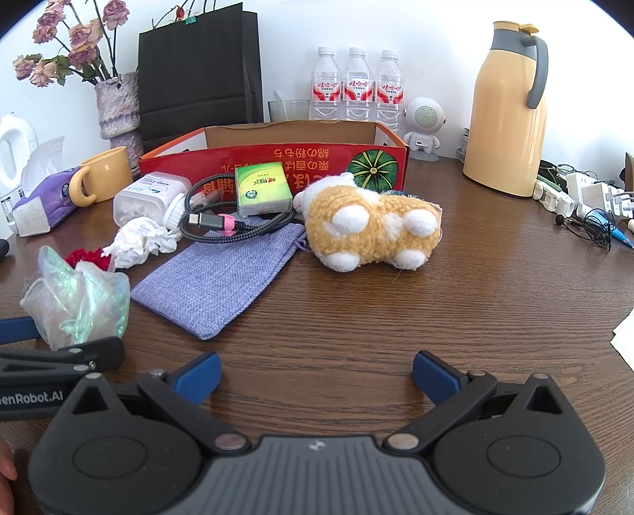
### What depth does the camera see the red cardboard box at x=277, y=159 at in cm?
The red cardboard box at x=277, y=159 sits about 29.8 centimetres away.

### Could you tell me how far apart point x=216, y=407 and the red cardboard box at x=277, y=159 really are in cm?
Just about 25.7 centimetres.

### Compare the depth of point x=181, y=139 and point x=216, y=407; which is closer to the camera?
Point x=216, y=407 is closer to the camera.

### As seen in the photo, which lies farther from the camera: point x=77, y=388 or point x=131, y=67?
I think point x=131, y=67.

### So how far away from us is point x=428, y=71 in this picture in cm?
Point x=428, y=71 sits about 46.8 centimetres away.

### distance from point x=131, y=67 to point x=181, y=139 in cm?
40.4 centimetres

